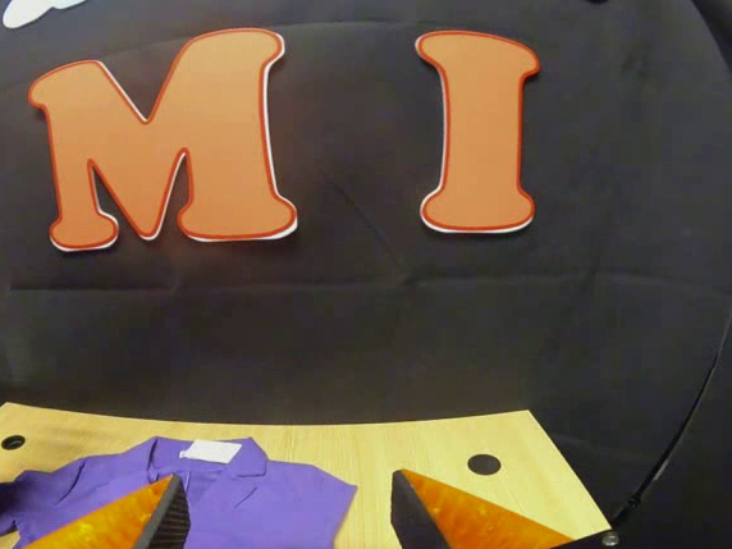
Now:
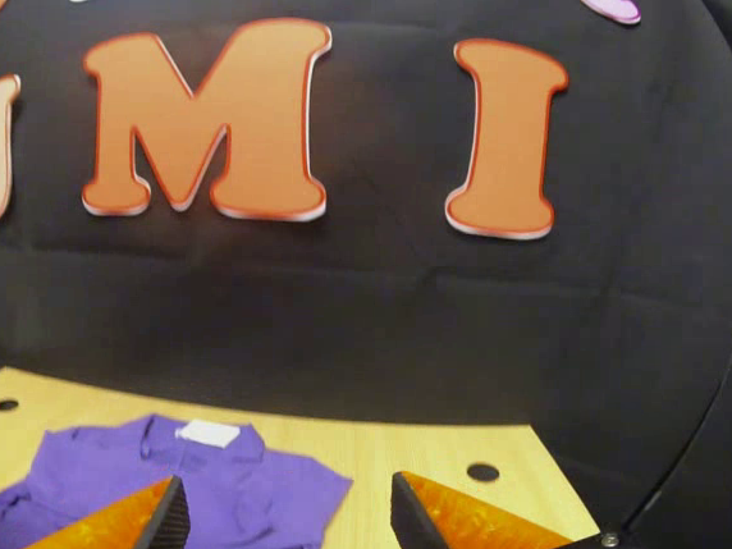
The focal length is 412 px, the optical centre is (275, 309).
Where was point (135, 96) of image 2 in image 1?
[86, 127]
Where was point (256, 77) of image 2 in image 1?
[209, 94]
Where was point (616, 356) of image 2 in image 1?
[608, 338]
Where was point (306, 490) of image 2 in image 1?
[312, 500]
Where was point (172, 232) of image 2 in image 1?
[145, 261]
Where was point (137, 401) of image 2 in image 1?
[138, 425]
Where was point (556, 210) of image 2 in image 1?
[536, 201]
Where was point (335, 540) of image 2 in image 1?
[345, 548]
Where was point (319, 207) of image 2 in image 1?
[291, 225]
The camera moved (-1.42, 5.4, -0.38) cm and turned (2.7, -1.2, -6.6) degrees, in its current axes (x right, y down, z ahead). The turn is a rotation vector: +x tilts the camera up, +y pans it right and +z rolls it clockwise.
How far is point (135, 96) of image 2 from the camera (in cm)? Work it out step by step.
Same point in image 1: (86, 127)
Lens distortion: too large to triangulate
Depth by eye ≈ 46.6 cm
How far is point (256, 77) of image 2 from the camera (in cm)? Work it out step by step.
Same point in image 1: (209, 94)
Lens distortion: too large to triangulate
Depth by eye ≈ 43.3 cm
